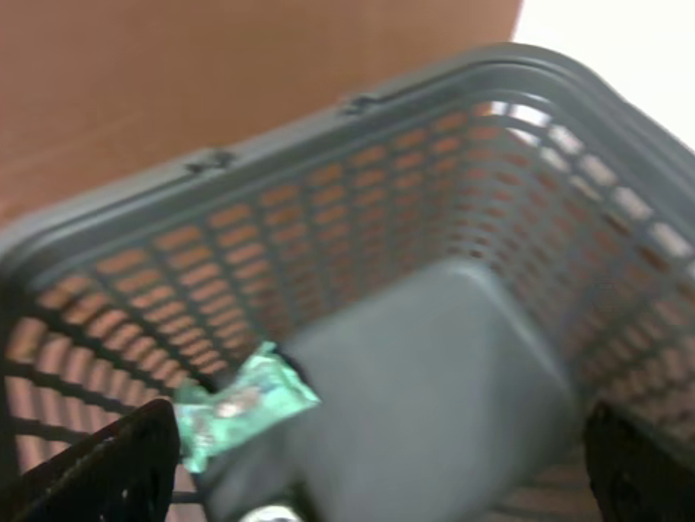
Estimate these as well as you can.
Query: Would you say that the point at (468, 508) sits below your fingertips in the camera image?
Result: yes
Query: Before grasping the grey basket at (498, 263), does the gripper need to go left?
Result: no
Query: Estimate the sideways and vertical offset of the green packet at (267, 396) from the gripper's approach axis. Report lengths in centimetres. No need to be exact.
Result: 10 cm to the left / 23 cm down
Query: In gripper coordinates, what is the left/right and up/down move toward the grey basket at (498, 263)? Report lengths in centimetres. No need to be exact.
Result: 13 cm to the right / 15 cm down
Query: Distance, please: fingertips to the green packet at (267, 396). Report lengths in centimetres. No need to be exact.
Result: 36 cm
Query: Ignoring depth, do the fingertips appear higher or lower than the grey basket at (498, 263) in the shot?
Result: lower
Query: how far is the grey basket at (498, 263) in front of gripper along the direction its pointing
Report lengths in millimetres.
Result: 380 mm
